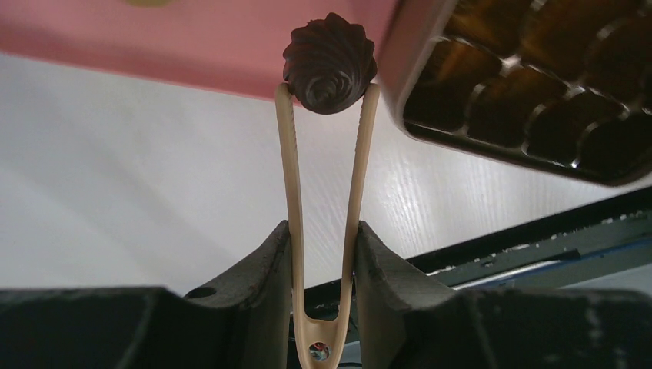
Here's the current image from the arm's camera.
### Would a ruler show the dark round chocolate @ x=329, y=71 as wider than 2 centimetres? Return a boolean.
true

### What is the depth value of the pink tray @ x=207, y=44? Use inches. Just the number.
7.2

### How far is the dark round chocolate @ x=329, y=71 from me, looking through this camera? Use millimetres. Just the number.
103

